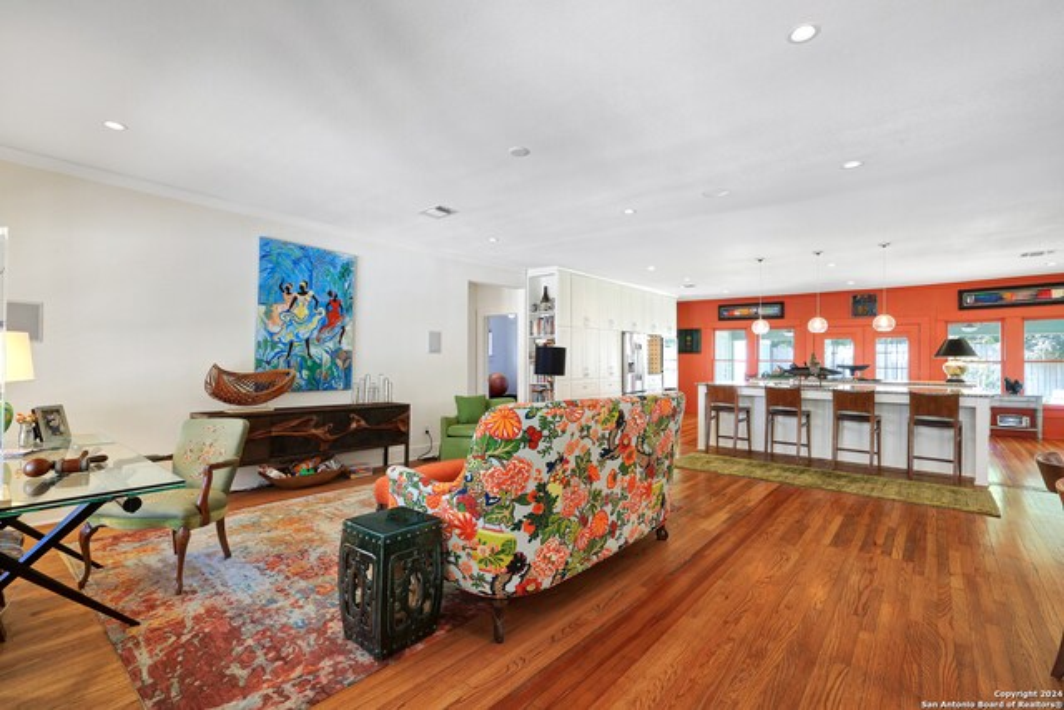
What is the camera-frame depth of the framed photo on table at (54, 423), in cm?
295.5
